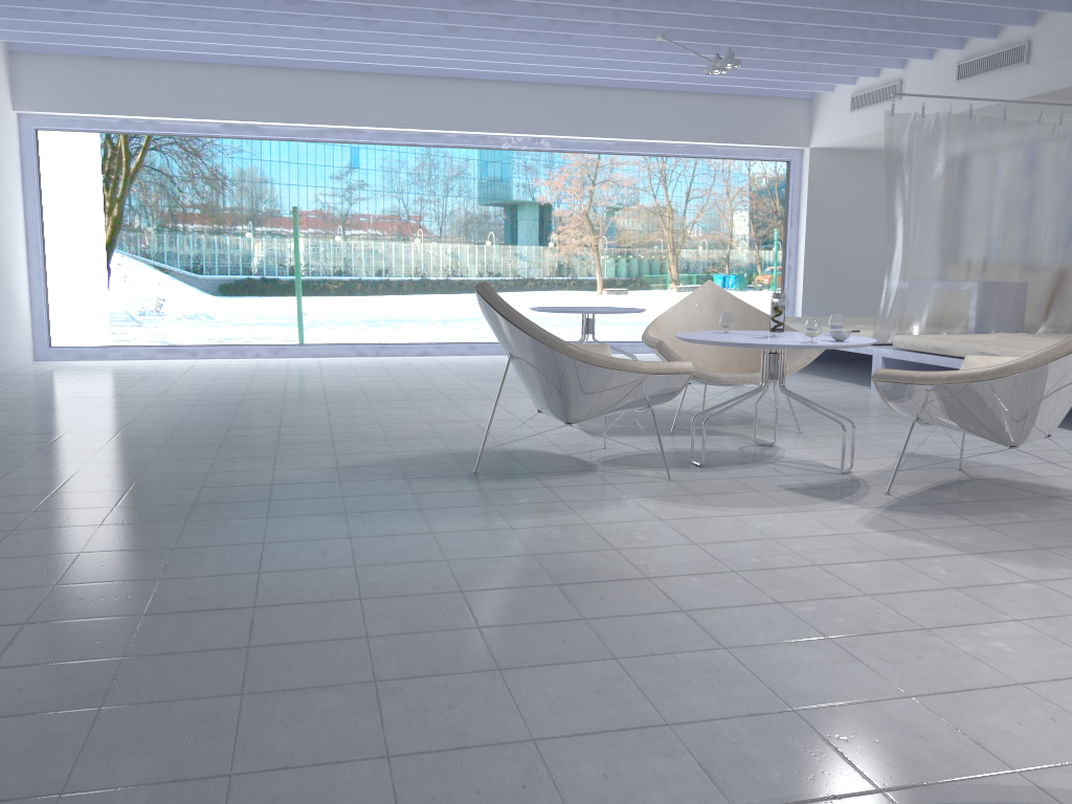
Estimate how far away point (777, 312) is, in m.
3.909
